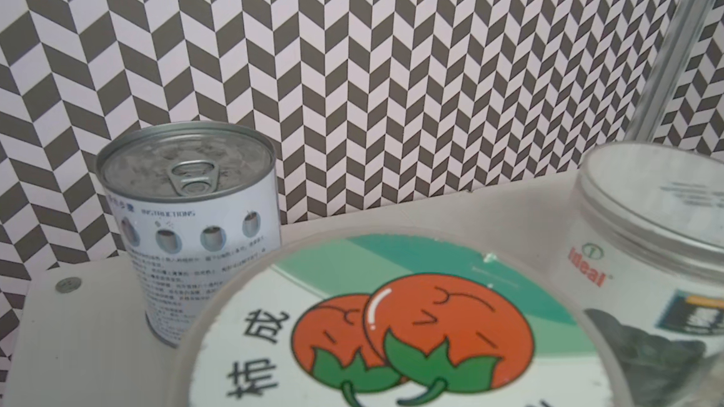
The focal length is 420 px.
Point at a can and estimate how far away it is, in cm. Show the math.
Position in the image: (188, 179)
Endpoints: (126, 248), (276, 196)
Size in the image = √((276 - 126)² + (248 - 196)²) = 159 px
Real size ≈ 6.8 cm
Distance = focal length · real size / size in the image = 420 · 6.8 / 159 = 18.0 cm
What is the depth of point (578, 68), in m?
0.604
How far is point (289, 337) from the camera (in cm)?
8.8
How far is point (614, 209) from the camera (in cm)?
16.1
